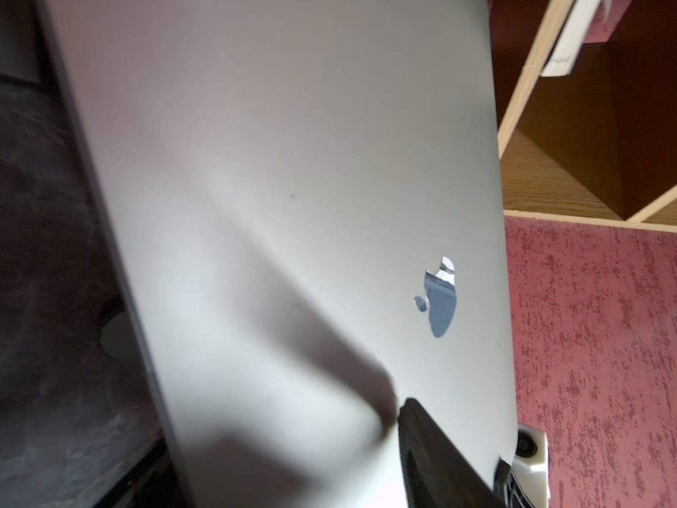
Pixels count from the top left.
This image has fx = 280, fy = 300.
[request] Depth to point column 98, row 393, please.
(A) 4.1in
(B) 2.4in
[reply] (A)
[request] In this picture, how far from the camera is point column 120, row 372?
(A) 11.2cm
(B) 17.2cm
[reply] (A)
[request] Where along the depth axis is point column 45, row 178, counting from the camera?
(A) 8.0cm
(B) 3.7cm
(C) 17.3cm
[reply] (A)
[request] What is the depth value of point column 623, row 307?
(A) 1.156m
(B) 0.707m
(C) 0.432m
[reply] (B)
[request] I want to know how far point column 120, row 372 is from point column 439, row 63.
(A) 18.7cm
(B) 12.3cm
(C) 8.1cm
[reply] (A)
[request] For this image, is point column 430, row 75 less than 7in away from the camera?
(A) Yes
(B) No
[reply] (A)
